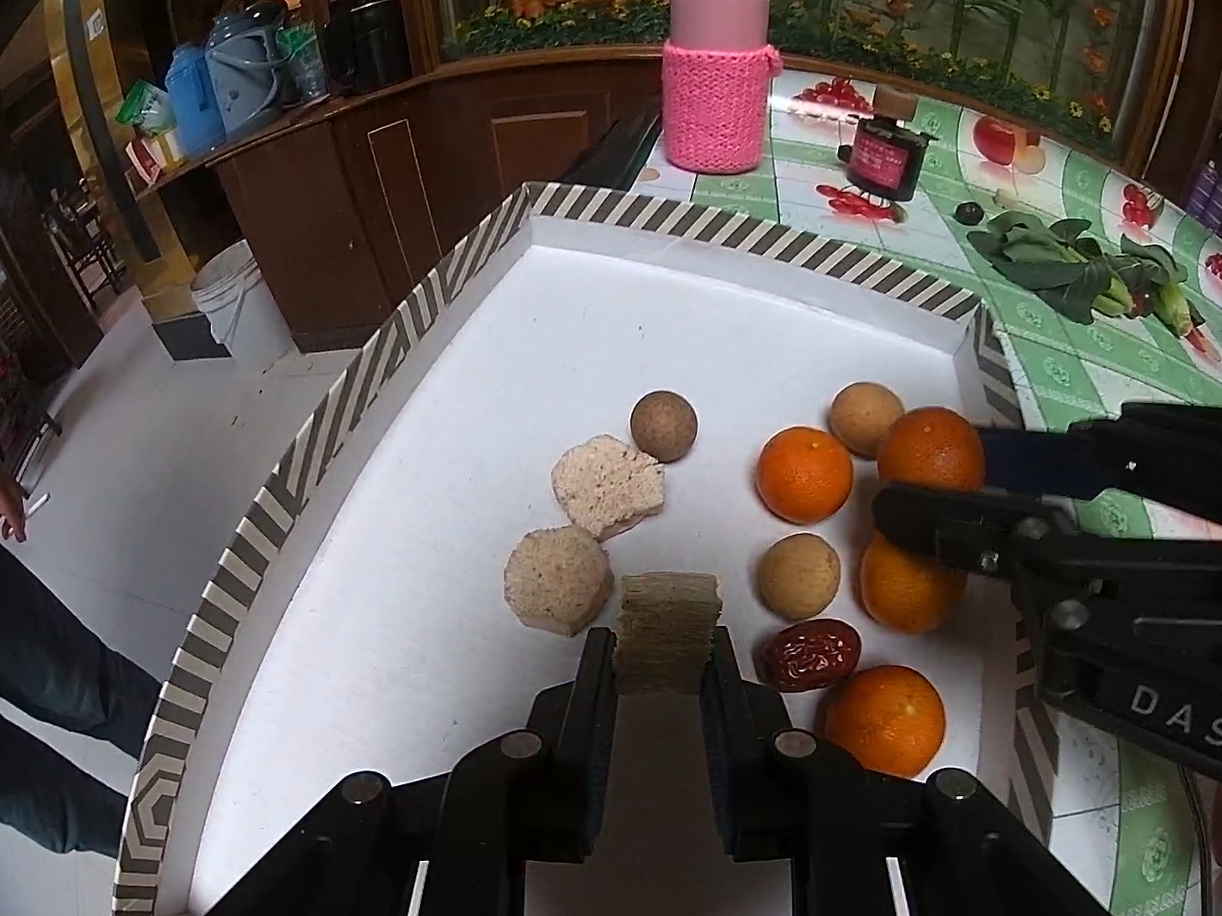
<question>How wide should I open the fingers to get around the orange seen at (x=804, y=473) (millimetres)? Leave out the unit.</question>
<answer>31</answer>
